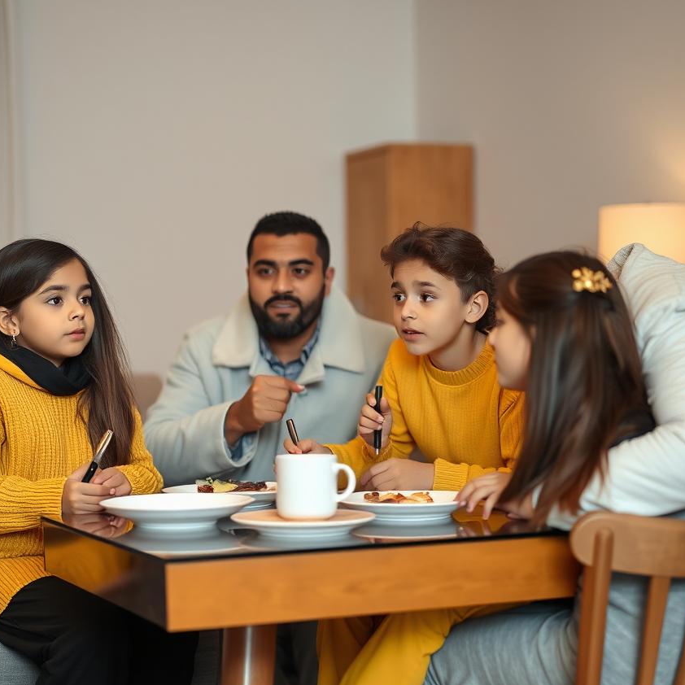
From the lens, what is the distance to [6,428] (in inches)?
82.2

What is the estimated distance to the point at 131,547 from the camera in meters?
1.36

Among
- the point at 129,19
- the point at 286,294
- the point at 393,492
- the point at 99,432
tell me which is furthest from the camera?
the point at 129,19

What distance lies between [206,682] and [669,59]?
231 centimetres

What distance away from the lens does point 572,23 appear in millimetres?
3844

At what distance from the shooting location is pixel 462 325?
7.48ft

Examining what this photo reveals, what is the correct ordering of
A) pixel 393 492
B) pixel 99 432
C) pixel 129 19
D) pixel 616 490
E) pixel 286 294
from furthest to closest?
pixel 129 19 → pixel 286 294 → pixel 99 432 → pixel 393 492 → pixel 616 490

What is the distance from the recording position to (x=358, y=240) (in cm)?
448

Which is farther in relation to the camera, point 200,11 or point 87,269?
point 200,11

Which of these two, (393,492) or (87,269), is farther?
(87,269)

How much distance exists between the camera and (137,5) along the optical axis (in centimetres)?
421

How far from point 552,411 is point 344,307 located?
4.87 feet

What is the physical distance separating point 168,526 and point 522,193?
2816 mm

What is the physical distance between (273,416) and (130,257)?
1.88 meters

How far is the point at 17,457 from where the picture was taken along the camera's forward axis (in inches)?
82.4

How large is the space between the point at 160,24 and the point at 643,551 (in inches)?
132

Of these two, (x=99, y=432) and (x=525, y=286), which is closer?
(x=525, y=286)

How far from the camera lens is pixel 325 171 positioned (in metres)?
4.57

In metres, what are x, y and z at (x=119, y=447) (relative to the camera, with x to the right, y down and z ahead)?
(-0.43, 0.20, 2.23)

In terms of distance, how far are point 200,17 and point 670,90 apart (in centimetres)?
181

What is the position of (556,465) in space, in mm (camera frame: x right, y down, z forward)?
(283, 163, 1523)

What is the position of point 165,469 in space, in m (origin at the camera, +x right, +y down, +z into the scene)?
(-0.43, 0.31, 2.80)

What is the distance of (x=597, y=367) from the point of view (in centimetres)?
156
